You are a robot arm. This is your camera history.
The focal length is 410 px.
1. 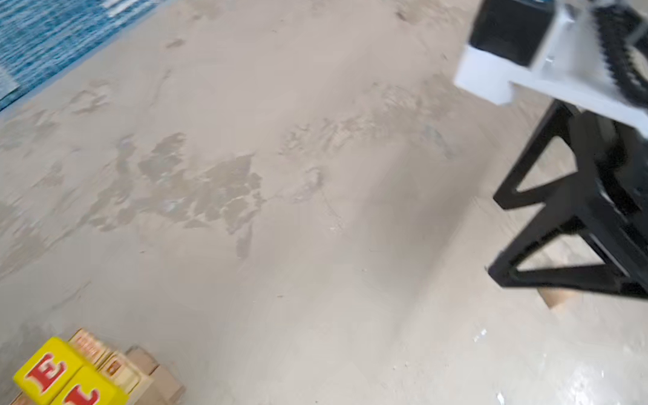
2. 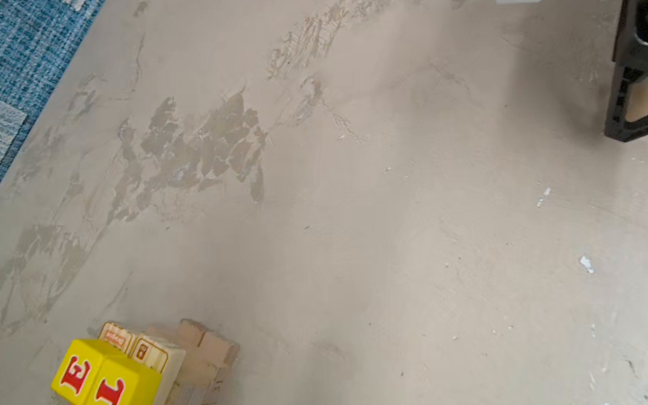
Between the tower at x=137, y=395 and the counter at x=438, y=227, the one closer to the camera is the tower.
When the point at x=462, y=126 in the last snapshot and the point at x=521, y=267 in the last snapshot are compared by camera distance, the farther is the point at x=462, y=126 in the last snapshot.
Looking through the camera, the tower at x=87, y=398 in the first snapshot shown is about 26.2 centimetres away.
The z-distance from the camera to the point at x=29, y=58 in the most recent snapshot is 54.0 centimetres.
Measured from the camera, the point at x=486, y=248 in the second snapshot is 27.8 centimetres away.
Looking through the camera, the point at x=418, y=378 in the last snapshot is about 27.1 centimetres away.
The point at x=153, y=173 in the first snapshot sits 45.7 centimetres from the camera.
